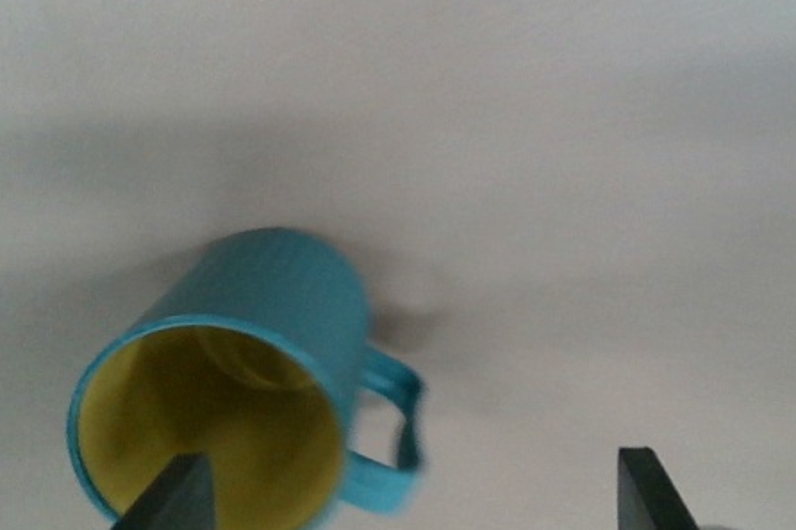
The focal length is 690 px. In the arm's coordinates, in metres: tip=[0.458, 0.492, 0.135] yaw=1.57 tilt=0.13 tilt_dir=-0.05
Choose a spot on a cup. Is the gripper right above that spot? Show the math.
Cup: at (247, 368)
Where the gripper would land: (436, 273)
Gap right in the image ~ -0.080 m
Gap up in the image ~ -0.036 m
Image right, in the arm's axes = (cos(yaw), sin(yaw)) = (cos(1.57), sin(1.57)) = (0.001, 1.000)
Image up, in the arm's axes = (-sin(yaw), cos(yaw)) = (-1.000, 0.001)
Move = gap right * image right + gap up * image up = -0.080 * (0.001, 1.000) + (-0.036) * (-1.000, 0.001) = (0.036, -0.080) m
Target = tip + move = (0.458, 0.492) + (0.036, -0.080) = (0.494, 0.412) m
Length of the move = sqrt(0.036**2 + (-0.080)**2) = 0.088 m
Lined up (within 0.02 m)? 0.088 >= 0.02, so no
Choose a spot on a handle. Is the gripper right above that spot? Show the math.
Handle: at (377, 486)
Where the gripper would land: (436, 273)
Gap right in the image ~ -0.021 m
Gap up in the image ~ -0.064 m
Image right, in the arm's axes = (cos(yaw), sin(yaw)) = (cos(1.57), sin(1.57)) = (0.001, 1.000)
Image up, in the arm's axes = (-sin(yaw), cos(yaw)) = (-1.000, 0.001)
Move = gap right * image right + gap up * image up = -0.021 * (0.001, 1.000) + (-0.064) * (-1.000, 0.001) = (0.064, -0.021) m
Target = tip + move = (0.458, 0.492) + (0.064, -0.021) = (0.522, 0.471) m
Length of the move = sqrt(0.064**2 + (-0.021)**2) = 0.067 m
Lined up (within 0.02 m)? 0.067 >= 0.02, so no
